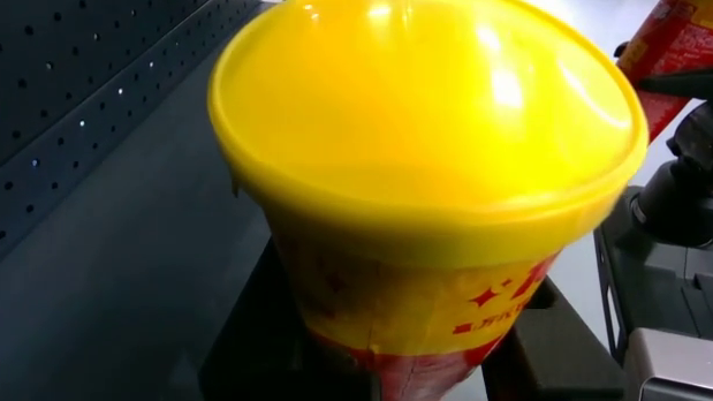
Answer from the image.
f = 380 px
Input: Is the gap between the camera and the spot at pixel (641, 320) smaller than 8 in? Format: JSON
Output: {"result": false}
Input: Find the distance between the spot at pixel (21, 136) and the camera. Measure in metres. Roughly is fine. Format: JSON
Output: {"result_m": 0.28}
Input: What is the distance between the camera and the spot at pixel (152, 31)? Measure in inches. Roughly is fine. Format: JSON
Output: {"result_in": 16}
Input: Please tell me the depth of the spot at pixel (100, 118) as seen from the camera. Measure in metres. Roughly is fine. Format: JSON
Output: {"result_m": 0.35}
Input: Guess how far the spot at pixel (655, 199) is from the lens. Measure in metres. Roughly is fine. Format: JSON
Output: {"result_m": 0.42}
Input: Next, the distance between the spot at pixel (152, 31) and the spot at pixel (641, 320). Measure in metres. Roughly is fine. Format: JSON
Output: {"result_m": 0.57}
